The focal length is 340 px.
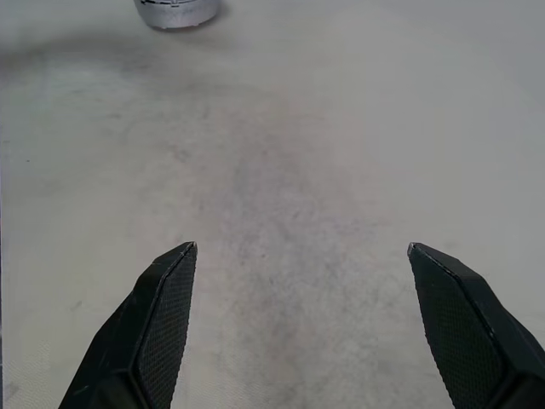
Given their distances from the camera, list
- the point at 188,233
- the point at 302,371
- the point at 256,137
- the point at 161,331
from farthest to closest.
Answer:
the point at 256,137 > the point at 188,233 > the point at 302,371 > the point at 161,331

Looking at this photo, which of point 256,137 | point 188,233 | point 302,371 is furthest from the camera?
point 256,137

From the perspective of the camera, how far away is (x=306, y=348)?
17.1 centimetres

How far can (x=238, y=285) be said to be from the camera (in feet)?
0.627

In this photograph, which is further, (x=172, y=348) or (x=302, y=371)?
(x=302, y=371)

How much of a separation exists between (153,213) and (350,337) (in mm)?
146

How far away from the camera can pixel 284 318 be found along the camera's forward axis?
0.180 metres

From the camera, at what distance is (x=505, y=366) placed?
0.061m

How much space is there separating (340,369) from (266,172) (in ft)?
0.452

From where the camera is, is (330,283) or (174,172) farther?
(174,172)

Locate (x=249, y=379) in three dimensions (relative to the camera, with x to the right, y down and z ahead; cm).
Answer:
(-0.9, 8.6, 16.3)

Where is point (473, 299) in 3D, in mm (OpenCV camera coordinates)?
(45, 21, 73)

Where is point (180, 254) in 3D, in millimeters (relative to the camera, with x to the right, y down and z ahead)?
(-24, 14, 93)

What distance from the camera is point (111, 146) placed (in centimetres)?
27.0

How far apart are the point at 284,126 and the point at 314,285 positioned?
0.141 m

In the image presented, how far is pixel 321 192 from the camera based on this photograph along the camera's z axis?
9.16 inches

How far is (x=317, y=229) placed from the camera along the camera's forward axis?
213mm

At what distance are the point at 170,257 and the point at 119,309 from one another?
2.1 cm

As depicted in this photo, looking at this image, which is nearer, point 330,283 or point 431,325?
point 431,325

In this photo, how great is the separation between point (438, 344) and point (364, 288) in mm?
106

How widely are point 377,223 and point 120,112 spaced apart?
9.29 inches

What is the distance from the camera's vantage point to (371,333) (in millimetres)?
174

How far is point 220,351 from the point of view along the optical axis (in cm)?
17.1
